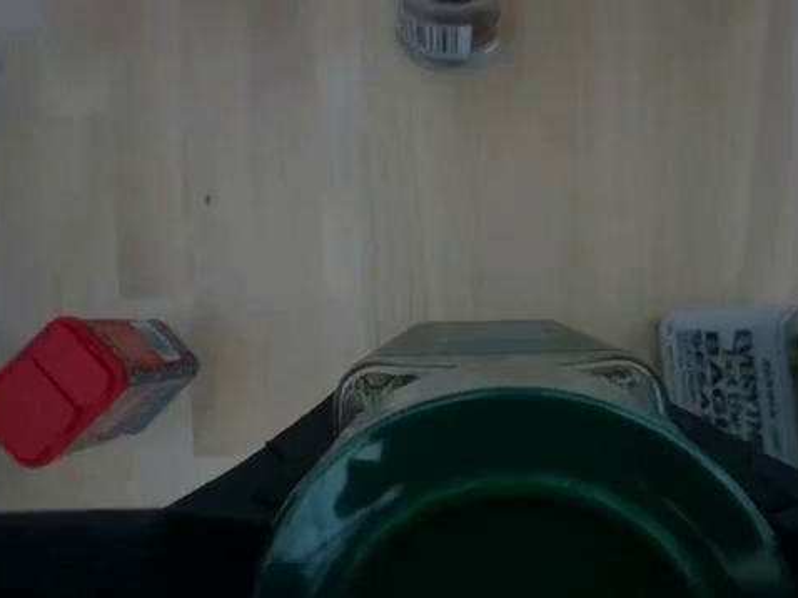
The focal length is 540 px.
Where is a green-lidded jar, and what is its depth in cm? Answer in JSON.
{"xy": [510, 483], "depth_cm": 5.2}
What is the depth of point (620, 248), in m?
0.181
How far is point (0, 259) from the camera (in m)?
0.337
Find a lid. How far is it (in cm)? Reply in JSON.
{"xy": [57, 385], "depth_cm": 25.1}
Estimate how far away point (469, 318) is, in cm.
18.1
